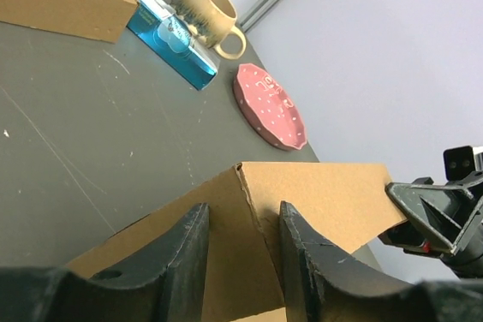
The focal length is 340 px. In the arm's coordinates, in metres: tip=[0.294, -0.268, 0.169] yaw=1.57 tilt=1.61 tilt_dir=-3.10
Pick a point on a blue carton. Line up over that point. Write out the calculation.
Blue carton: at (155, 22)
Where the gripper would land: (242, 211)
Gap right in the image: about -0.037 m
Gap up in the image: about 0.374 m
Image right, in the arm's axes = (cos(yaw), sin(yaw)) = (cos(1.57), sin(1.57)) = (0.001, 1.000)
Image up, in the arm's axes = (-sin(yaw), cos(yaw)) = (-1.000, 0.001)
Move = gap right * image right + gap up * image up = -0.037 * (0.001, 1.000) + 0.374 * (-1.000, 0.001) = (-0.374, -0.037) m
New position = tip + move = (0.294, -0.268) + (-0.374, -0.037) = (-0.080, -0.305) m
Distance to move = sqrt((-0.374)^2 + (-0.037)^2) = 0.376 m
Lined up before moving (within 0.02 m)? 0.376 >= 0.02, so no
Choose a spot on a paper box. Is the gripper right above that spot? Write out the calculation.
Paper box: at (85, 0)
Where the gripper would land: (242, 211)
Gap right in the image: about -0.113 m
Gap up in the image: about 0.274 m
Image right, in the arm's axes = (cos(yaw), sin(yaw)) = (cos(1.57), sin(1.57)) = (0.001, 1.000)
Image up, in the arm's axes = (-sin(yaw), cos(yaw)) = (-1.000, 0.001)
Move = gap right * image right + gap up * image up = -0.113 * (0.001, 1.000) + 0.274 * (-1.000, 0.001) = (-0.274, -0.113) m
New position = tip + move = (0.294, -0.268) + (-0.274, -0.113) = (0.020, -0.381) m
Distance to move = sqrt((-0.274)^2 + (-0.113)^2) = 0.296 m
Lined up (within 0.02 m)? 0.296 >= 0.02, so no
